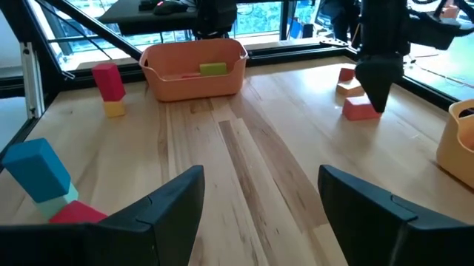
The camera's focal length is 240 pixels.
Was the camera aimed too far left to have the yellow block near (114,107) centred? no
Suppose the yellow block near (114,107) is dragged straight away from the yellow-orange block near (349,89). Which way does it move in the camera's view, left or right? left
